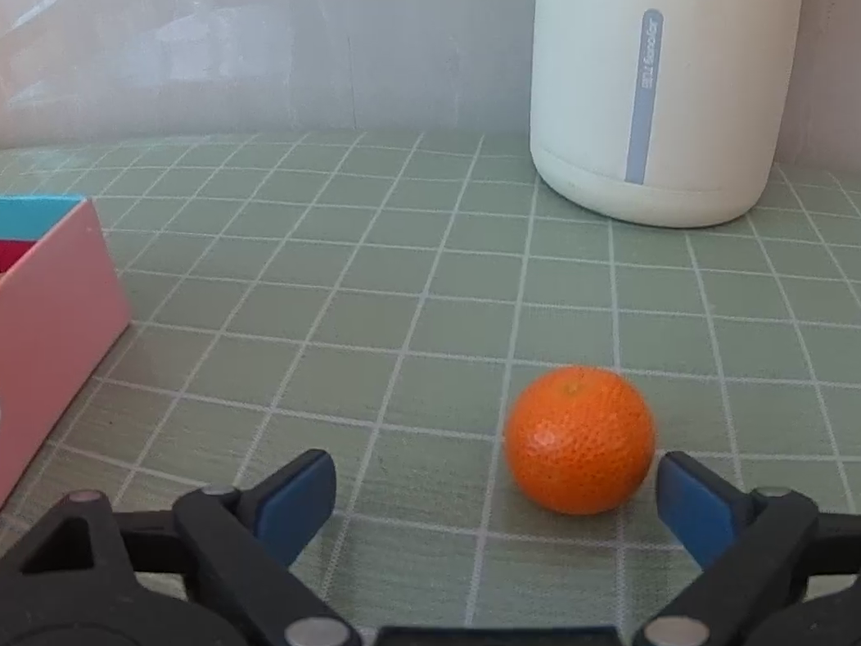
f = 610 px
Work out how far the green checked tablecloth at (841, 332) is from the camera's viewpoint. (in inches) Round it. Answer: 9 inches.
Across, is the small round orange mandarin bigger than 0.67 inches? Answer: Yep.
